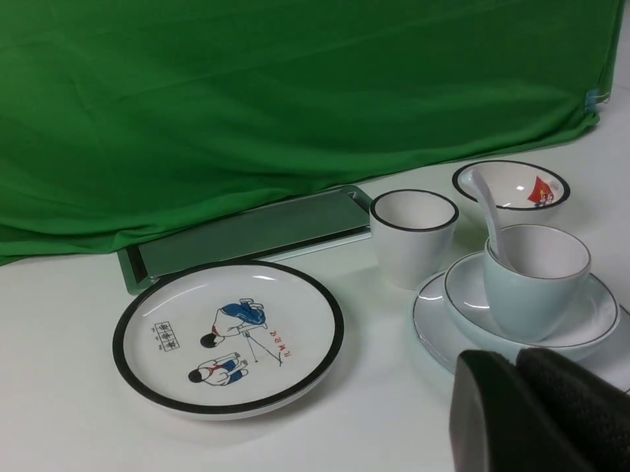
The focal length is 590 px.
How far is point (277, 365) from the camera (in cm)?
47.6
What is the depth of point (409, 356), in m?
0.49
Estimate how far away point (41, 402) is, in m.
0.46
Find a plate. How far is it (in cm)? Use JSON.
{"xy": [229, 335], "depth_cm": 50.9}
